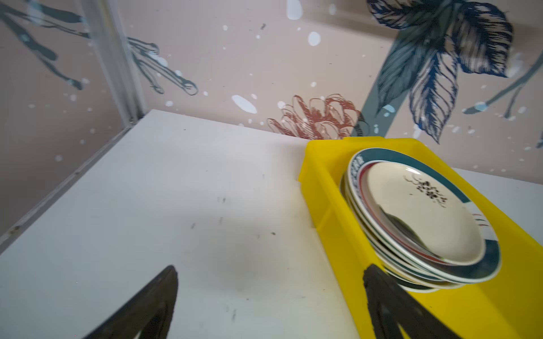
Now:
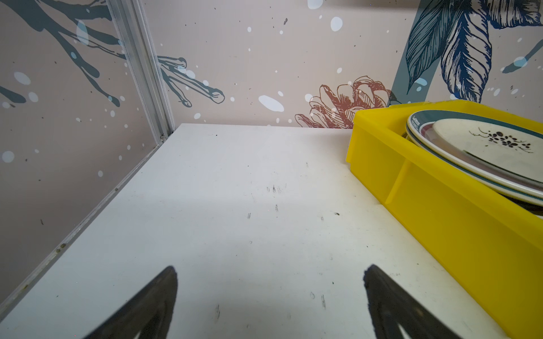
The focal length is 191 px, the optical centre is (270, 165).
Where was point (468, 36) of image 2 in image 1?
[438, 75]
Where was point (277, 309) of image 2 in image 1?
[193, 317]
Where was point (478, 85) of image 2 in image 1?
[441, 120]
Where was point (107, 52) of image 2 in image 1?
[67, 32]
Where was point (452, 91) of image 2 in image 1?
[416, 122]
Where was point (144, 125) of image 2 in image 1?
[112, 106]
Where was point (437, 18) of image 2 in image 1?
[412, 52]
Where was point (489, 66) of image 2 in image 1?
[452, 105]
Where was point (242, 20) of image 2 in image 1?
[218, 17]
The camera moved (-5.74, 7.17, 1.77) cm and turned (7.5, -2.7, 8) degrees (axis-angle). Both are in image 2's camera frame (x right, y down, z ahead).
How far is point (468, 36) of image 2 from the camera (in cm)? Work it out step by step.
Same point in image 1: (438, 75)
Lens distortion: small, but non-square pixels can throw off triangulation
Depth ≈ 38.7 cm
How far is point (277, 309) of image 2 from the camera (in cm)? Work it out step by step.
Same point in image 1: (193, 317)
Lens distortion: small, but non-square pixels can throw off triangulation
Depth ≈ 17.5 cm
